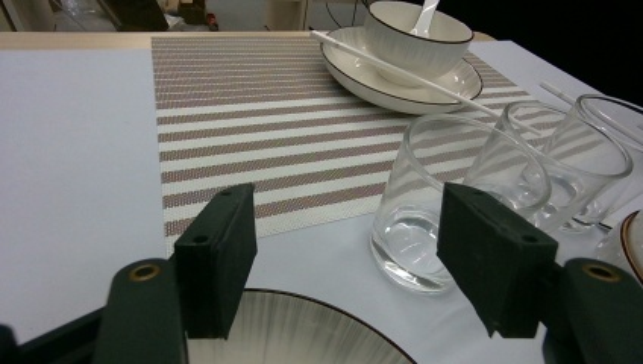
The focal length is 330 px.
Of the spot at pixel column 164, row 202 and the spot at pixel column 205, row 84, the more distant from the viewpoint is the spot at pixel column 205, row 84.
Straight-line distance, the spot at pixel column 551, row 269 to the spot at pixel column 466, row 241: 1 in.
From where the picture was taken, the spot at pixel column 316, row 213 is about 9 in away.
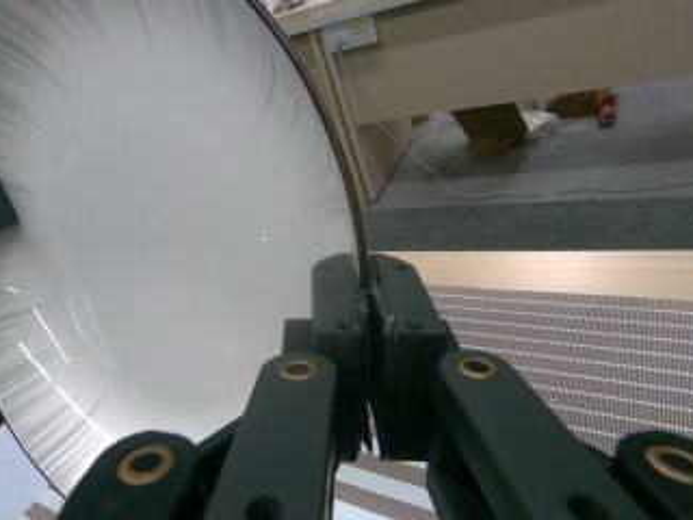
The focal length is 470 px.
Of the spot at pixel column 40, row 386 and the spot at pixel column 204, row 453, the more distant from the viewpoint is the spot at pixel column 40, row 386.
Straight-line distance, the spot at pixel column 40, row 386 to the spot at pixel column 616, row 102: 89 in.
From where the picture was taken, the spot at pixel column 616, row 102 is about 77 in away.
